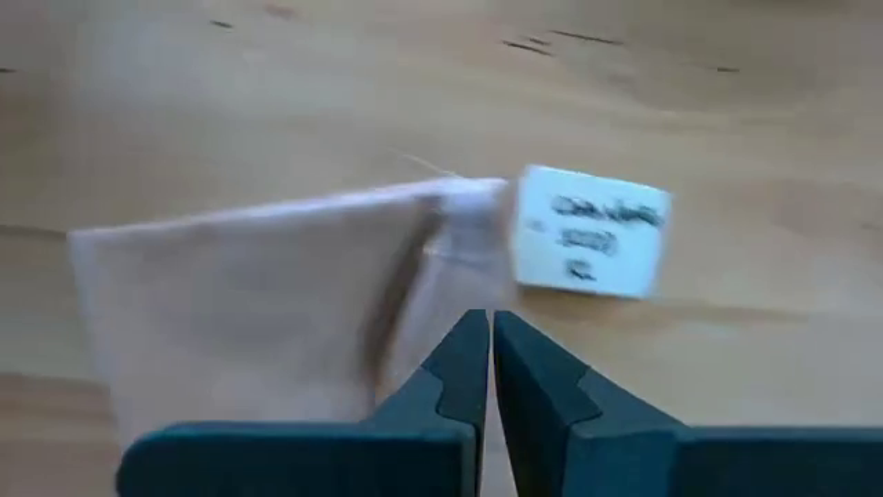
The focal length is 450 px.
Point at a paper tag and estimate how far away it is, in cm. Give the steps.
Location: (593, 220)
Opposite edges: (518, 223), (663, 243)
Span in the image = sqrt((663 - 518)^2 + (243 - 223)^2) = 146 px
Real span ≈ 4.9 cm
Depth = focal length * real span / span in the image = 450 * 4.9 / 146 = 15.1 cm
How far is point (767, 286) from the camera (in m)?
0.150
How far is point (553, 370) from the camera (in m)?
0.073
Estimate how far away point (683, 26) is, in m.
0.136
